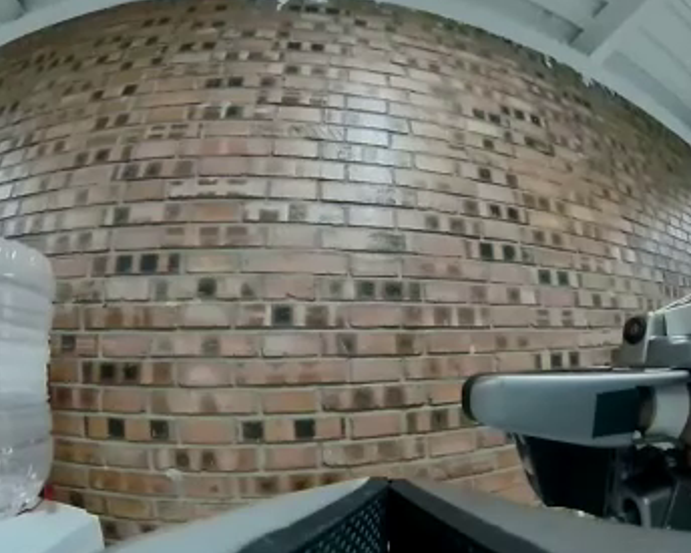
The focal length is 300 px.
The distance between the lens and the point at (326, 385) is 61.2 centimetres.
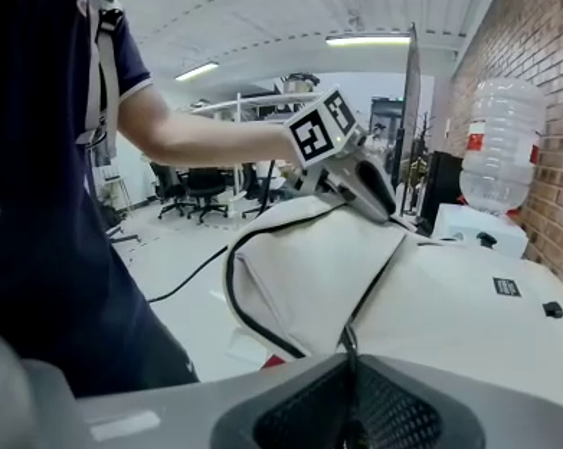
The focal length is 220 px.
The distance between the lens and the point at (161, 180) is 337.4 centimetres.
